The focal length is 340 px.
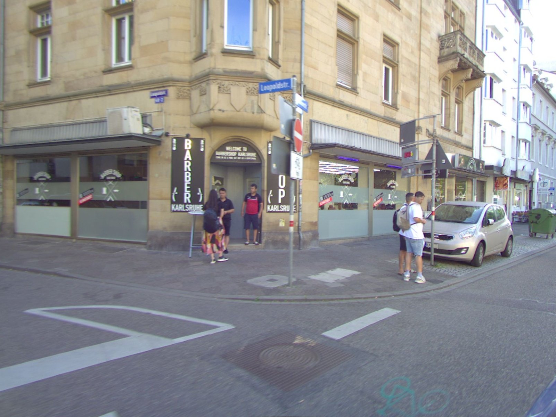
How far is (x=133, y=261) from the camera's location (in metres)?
8.41

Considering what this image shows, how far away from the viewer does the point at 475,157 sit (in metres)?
16.8

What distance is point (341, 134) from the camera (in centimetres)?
1117

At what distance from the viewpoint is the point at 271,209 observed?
993 centimetres

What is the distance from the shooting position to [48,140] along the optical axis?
10.0m

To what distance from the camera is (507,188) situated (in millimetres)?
21707

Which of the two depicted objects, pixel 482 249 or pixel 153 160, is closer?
pixel 482 249

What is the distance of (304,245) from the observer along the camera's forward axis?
33.4 ft

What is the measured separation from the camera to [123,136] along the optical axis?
8879mm

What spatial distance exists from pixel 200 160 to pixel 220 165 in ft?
4.23

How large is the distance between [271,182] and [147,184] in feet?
11.5

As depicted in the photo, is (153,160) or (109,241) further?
(109,241)

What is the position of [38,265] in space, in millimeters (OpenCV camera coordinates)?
(-5517, 1259, 8163)

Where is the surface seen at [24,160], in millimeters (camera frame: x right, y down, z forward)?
(-9214, -1676, 12850)

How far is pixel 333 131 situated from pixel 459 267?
5.34m

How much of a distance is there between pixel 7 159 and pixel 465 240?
15075 millimetres

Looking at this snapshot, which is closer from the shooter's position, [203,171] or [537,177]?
[203,171]

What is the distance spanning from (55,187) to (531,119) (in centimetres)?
3293

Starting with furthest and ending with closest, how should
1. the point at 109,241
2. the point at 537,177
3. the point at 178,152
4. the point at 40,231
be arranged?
the point at 537,177, the point at 40,231, the point at 109,241, the point at 178,152

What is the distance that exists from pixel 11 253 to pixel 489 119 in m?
23.6

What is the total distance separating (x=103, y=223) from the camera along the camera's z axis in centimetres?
1076

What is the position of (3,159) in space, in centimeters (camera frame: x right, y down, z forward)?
(-982, -170, 1265)

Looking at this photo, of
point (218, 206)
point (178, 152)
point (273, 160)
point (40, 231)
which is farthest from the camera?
point (40, 231)
